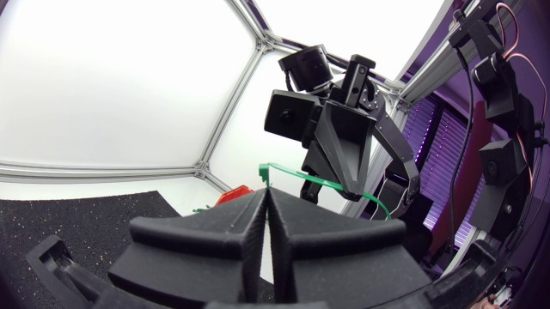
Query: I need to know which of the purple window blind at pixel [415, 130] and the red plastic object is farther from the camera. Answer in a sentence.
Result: Comparing the red plastic object and the purple window blind at pixel [415, 130], the more distant object is the purple window blind.
